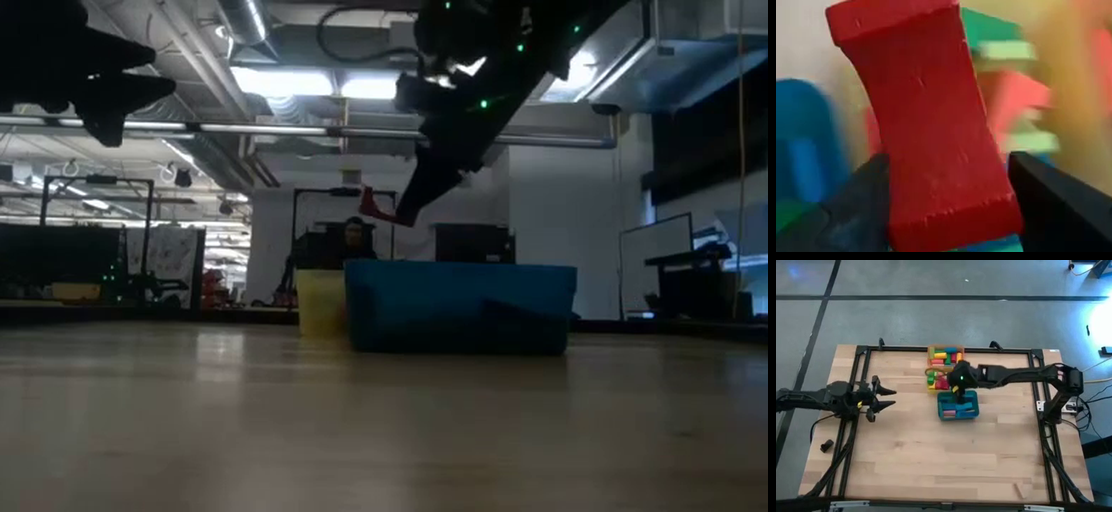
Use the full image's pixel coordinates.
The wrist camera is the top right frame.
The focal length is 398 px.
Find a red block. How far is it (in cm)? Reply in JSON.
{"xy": [927, 110], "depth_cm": 9.4}
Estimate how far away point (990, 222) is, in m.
0.09
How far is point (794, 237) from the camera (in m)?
0.06
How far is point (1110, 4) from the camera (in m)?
0.27
